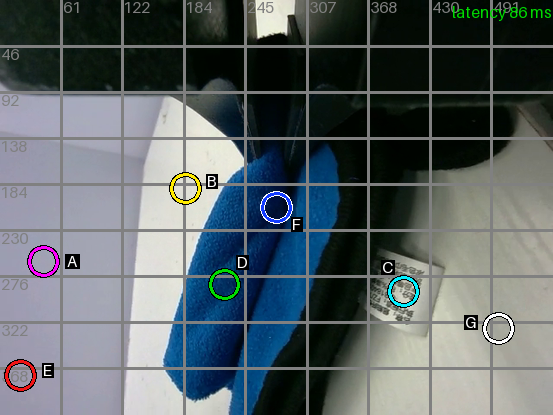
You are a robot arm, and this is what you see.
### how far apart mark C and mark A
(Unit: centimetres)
about 74.2 cm

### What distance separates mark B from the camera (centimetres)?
about 40.8 cm

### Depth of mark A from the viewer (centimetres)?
about 66.0 cm

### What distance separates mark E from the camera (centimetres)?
about 54.8 cm

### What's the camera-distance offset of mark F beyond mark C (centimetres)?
about 2.9 cm

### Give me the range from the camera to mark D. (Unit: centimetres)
about 13.4 cm

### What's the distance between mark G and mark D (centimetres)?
about 9.0 cm

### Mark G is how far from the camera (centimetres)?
about 8.0 cm

